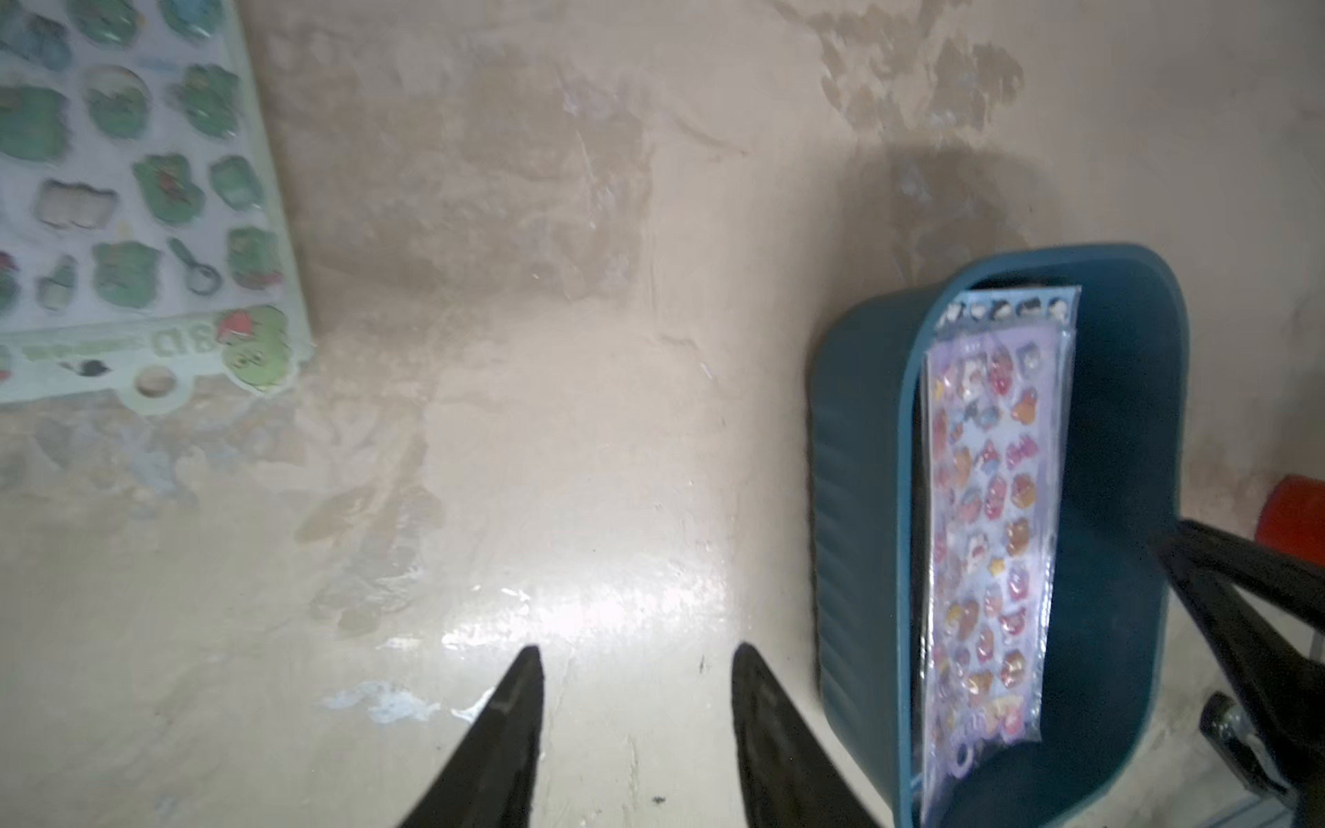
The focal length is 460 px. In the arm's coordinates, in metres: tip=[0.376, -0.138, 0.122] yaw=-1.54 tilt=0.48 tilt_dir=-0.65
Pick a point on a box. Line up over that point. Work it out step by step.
Box: pixel (862, 501)
Spot straight below the gripper: (563, 506)
Gap right in the picture ≈ 0.116 m
Gap up in the picture ≈ 0.001 m
Picture right, in the arm's axes = (cos(yaw), sin(yaw)) = (cos(-1.54), sin(-1.54)) = (0.031, -1.000)
Picture up, in the arm's axes = (-sin(yaw), cos(yaw)) = (1.000, 0.031)
Move = gap right × picture right + gap up × picture up = 0.116 × (0.031, -1.000) + 0.001 × (1.000, 0.031) = (0.005, -0.116) m
New position = tip + move = (0.376, -0.138) + (0.005, -0.116) = (0.381, -0.254) m
Length of the move = √(0.005² + (-0.116)²) = 0.116 m
Already lined up (within 0.02 m)? 0.116 ≥ 0.02, so no
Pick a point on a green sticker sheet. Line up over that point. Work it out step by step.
Green sticker sheet: pixel (143, 202)
Spot straight below the gripper: (563, 506)
Gap right in the picture ≈ -0.126 m
Gap up in the picture ≈ 0.104 m
Picture right, in the arm's axes = (cos(yaw), sin(yaw)) = (cos(-1.54), sin(-1.54)) = (0.031, -1.000)
Picture up, in the arm's axes = (-sin(yaw), cos(yaw)) = (1.000, 0.031)
Move = gap right × picture right + gap up × picture up = -0.126 × (0.031, -1.000) + 0.104 × (1.000, 0.031) = (0.100, 0.129) m
New position = tip + move = (0.376, -0.138) + (0.100, 0.129) = (0.476, -0.009) m
Length of the move = √(0.100² + 0.129²) = 0.163 m
Already lined up (within 0.02 m)? 0.163 ≥ 0.02, so no
